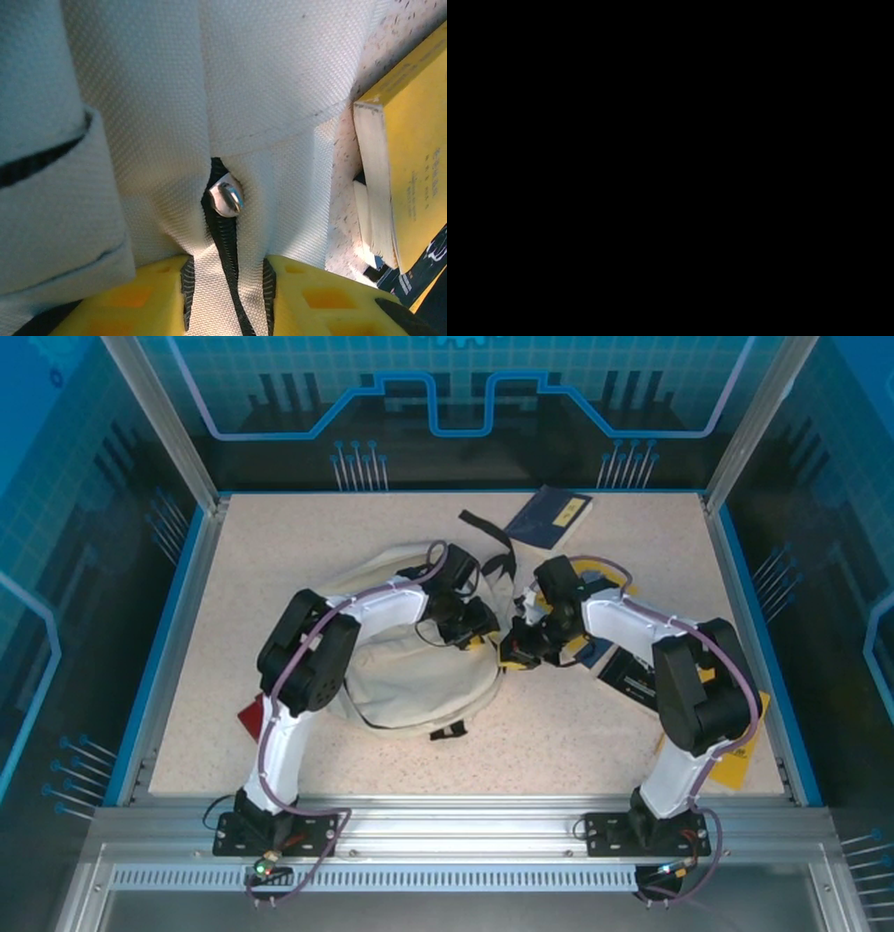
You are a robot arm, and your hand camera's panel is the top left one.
The real-world width of the silver zip slider near x=227, y=197 is close to 1.1 cm.
